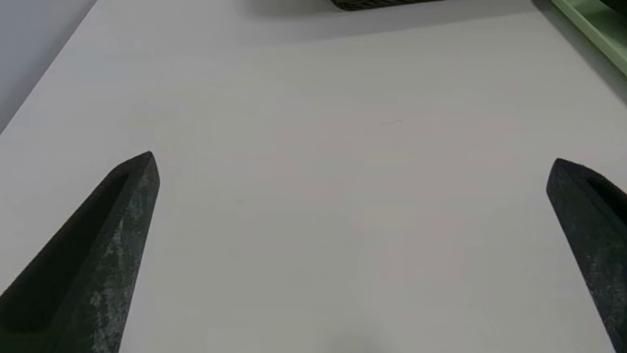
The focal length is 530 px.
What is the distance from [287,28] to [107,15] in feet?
0.704

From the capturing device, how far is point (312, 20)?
1.530 feet

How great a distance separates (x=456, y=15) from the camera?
0.437 m

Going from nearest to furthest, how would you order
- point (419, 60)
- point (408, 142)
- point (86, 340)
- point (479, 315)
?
point (86, 340)
point (479, 315)
point (408, 142)
point (419, 60)

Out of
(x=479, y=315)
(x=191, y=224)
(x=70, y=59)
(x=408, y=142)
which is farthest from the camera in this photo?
(x=70, y=59)

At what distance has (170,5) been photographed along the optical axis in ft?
1.779

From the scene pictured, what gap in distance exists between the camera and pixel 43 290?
8.0 centimetres

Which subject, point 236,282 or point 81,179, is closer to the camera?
point 236,282

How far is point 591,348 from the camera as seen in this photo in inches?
7.76

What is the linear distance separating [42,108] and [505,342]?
0.368 m

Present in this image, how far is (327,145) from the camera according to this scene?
1.047 ft

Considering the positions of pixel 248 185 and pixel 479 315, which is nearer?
pixel 479 315

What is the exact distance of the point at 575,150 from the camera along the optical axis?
28.6 centimetres

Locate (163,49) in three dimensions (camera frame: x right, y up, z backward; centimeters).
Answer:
(-13.2, 11.2, -46.3)

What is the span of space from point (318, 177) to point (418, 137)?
67 millimetres

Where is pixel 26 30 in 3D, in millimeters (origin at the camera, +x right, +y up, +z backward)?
(-250, 127, -457)

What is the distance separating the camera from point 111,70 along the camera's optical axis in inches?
17.39

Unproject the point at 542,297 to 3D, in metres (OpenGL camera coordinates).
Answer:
(0.096, -0.050, -0.218)

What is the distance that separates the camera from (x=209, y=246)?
0.873ft

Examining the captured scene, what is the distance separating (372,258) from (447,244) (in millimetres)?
36

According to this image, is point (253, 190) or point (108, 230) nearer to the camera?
point (108, 230)

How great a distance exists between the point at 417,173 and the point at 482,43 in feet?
0.520

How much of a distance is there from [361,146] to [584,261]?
0.692ft
